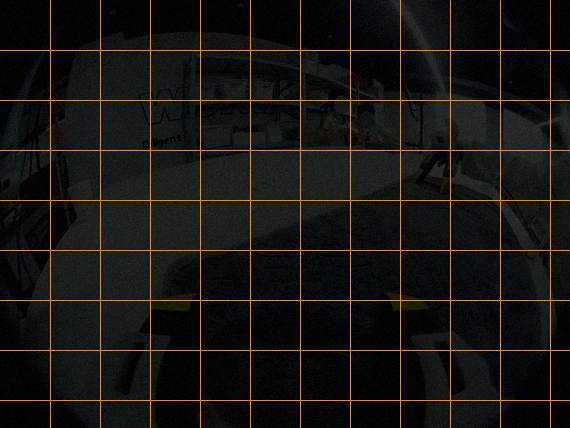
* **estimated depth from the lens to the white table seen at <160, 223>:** 0.225 metres
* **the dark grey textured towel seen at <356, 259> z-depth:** 0.154 metres
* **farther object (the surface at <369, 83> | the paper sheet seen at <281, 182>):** The surface at <369, 83>
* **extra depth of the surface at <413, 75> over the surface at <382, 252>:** 3.229 metres
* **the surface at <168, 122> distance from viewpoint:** 1.829 metres
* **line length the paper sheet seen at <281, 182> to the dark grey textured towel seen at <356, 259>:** 0.268 metres
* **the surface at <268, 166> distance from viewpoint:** 0.560 metres
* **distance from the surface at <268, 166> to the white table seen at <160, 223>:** 0.390 metres
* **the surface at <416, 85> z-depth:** 3.728 metres
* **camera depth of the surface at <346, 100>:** 1.545 metres
